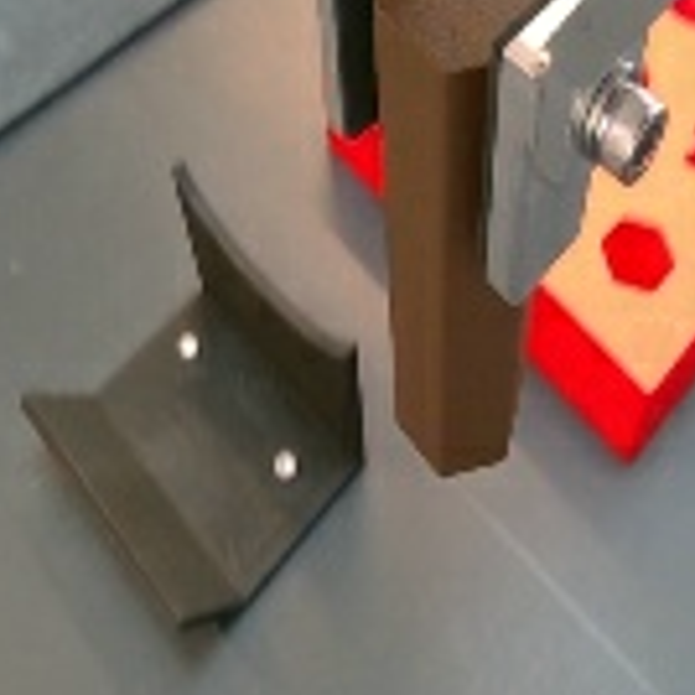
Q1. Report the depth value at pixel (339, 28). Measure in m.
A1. 0.139m.

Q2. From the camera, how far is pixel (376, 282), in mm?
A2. 445mm.

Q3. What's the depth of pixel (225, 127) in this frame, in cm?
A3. 50.7cm.

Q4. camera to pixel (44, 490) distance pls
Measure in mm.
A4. 405mm.

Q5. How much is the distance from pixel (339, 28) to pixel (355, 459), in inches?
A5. 10.3in.

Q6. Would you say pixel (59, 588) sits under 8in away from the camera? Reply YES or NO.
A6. NO.

